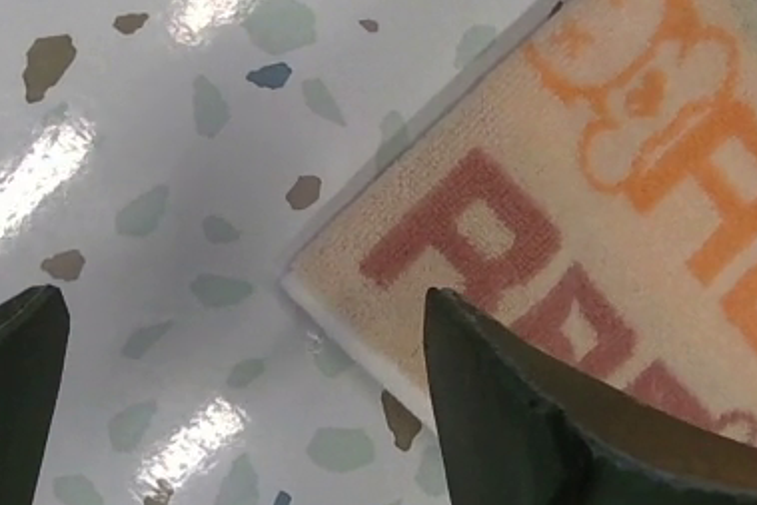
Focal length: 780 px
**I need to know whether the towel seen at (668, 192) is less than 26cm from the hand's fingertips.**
Yes.

